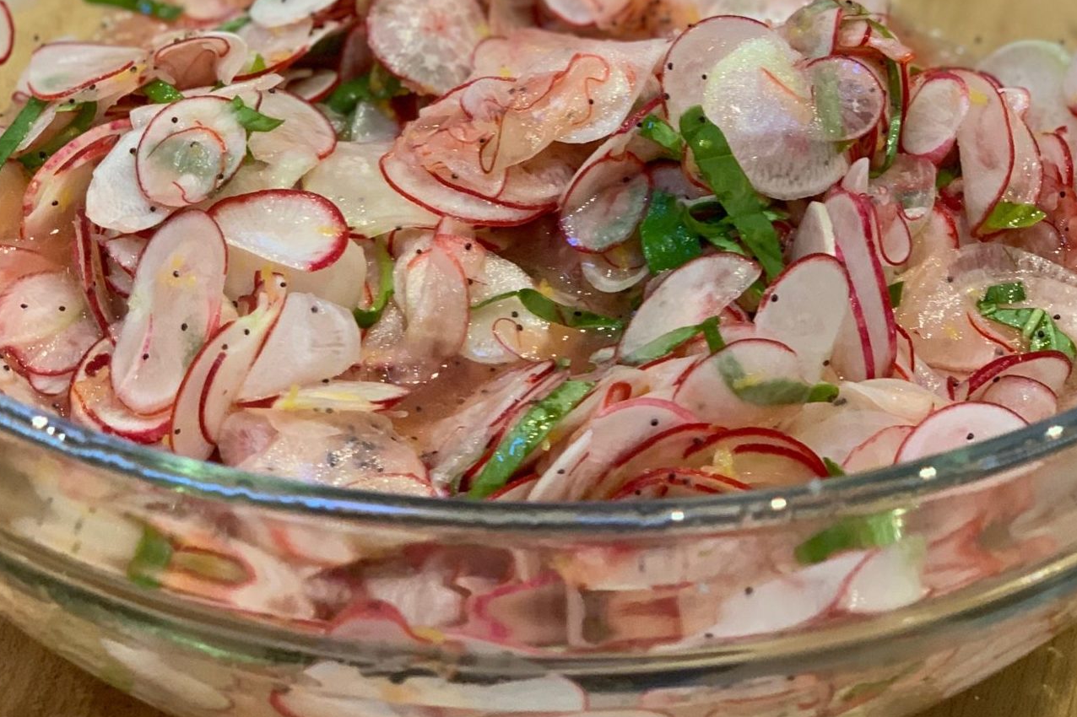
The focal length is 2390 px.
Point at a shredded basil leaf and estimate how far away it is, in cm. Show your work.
Position in the image: (733, 189)
Edge pixels: (688, 109), (782, 272)
Span in pixels = √((782 - 688)² + (272 - 109)²) = 188 px
Real span ≈ 2.8 cm
Depth = focal length × real span / span in pixels = 2390 × 2.8 / 188 = 35.6 cm
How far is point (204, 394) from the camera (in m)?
0.345
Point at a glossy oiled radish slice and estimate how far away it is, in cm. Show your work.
Position in the image: (170, 311)
Edge pixels: (135, 412), (203, 212)
Span in pixels = √((203 - 135)² + (412 - 212)²) = 211 px
Real span ≈ 3.2 cm
Depth = focal length × real span / span in pixels = 2390 × 3.2 / 211 = 36.2 cm
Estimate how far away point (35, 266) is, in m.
0.380
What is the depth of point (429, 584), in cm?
29.8
